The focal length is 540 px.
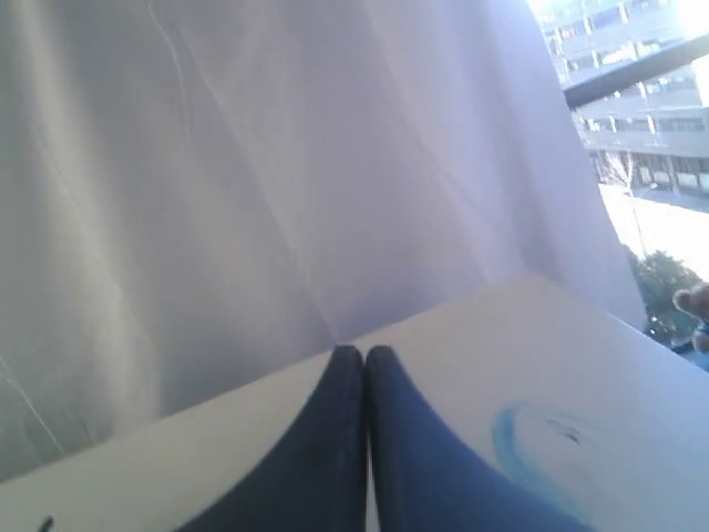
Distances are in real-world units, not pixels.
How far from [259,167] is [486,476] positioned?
0.74 meters

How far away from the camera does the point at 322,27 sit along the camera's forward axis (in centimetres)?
75.2

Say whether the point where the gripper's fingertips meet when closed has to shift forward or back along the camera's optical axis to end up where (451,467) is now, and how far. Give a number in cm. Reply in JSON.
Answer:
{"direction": "back", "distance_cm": 4.5}

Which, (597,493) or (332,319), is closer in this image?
(597,493)

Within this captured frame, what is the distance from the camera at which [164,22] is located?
2.456 feet

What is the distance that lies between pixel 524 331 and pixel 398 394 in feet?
1.79

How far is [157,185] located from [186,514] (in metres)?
0.44

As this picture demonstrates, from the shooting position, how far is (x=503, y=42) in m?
0.76

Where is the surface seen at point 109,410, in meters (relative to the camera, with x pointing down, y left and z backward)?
(0.261, 0.379, -0.856)

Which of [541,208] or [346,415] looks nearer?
[346,415]

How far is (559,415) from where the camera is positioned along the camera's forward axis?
0.46 metres

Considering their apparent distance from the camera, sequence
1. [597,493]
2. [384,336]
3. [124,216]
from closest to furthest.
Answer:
1. [597,493]
2. [384,336]
3. [124,216]

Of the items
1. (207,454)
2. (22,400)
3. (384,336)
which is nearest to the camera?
(207,454)

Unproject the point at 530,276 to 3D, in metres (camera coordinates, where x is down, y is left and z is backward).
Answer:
(0.046, -0.239, -0.739)

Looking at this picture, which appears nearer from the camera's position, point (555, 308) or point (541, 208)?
point (555, 308)

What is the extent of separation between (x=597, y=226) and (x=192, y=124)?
602mm

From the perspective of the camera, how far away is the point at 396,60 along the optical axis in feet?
2.49

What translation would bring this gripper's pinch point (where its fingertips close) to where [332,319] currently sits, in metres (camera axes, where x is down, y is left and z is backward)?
(0.085, 0.033, -0.715)

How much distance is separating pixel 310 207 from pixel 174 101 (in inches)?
9.43

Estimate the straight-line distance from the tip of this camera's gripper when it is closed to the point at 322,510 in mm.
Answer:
56

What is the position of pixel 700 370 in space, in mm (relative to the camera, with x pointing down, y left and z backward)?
(103, -278, -442)

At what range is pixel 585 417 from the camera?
442 mm

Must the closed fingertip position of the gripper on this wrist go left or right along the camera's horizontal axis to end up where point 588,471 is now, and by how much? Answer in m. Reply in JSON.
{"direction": "right", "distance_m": 0.164}

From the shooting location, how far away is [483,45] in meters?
0.76

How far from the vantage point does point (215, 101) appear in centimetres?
76.8

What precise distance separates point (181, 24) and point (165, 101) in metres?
0.10

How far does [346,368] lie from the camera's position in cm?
11.1
